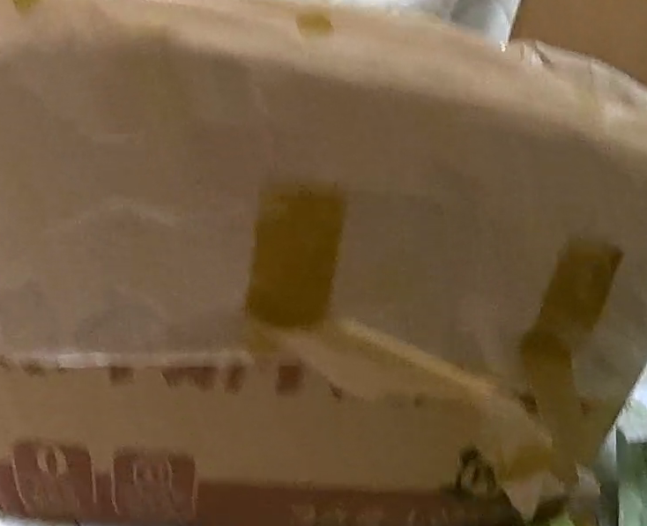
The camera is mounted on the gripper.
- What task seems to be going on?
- Possibly wrapping or unwrapping a box.
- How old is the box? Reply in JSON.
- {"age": null, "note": "can't tell from the photo"}
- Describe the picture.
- A slightly blurry close-up shows a cardboard box partly covered with brown paper held on by pieces of tape.
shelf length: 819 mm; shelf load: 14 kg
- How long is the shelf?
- The shelf is 819 mm long.
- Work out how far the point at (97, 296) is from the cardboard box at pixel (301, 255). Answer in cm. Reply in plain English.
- ~6.9 cm
